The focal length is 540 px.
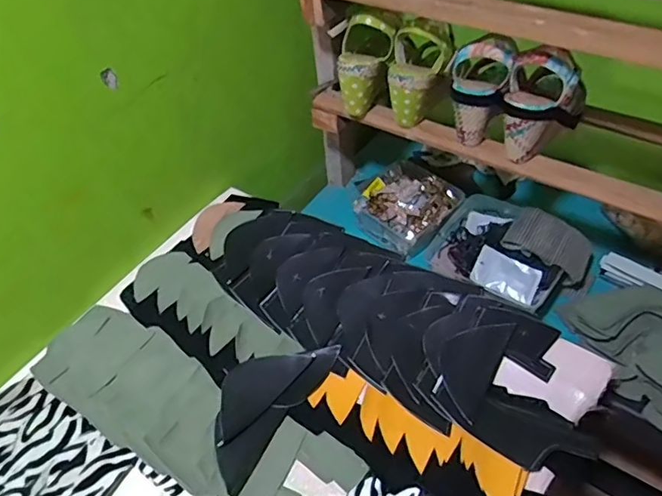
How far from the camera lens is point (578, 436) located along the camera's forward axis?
58.4 cm

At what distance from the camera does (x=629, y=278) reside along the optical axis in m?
0.865

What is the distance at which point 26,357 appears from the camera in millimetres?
703

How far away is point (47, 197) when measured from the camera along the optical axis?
0.643m

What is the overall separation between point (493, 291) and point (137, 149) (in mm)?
555

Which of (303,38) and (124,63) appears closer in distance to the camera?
(124,63)

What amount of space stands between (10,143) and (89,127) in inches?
3.67

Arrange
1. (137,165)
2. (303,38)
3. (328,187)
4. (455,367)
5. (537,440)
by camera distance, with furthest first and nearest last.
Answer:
(328,187)
(303,38)
(137,165)
(455,367)
(537,440)

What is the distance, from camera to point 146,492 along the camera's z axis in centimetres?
59.1

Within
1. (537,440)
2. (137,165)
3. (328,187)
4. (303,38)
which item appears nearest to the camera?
(537,440)

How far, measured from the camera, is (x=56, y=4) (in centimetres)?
57.7

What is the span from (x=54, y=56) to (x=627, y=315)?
2.755ft

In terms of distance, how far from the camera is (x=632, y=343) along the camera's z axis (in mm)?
781

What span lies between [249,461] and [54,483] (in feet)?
0.709

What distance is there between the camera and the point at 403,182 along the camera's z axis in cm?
98.9

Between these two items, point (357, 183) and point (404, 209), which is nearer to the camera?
point (404, 209)

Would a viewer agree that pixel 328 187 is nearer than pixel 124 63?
No

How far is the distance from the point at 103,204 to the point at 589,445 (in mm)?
654

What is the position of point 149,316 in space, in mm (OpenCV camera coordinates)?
(-246, 93, 735)

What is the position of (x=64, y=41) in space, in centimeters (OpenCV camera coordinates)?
(-29.0, -22.5, 59.3)

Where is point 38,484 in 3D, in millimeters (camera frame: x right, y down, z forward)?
(-320, 259, 597)

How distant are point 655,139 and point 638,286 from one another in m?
0.229

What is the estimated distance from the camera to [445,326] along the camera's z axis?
0.680 m
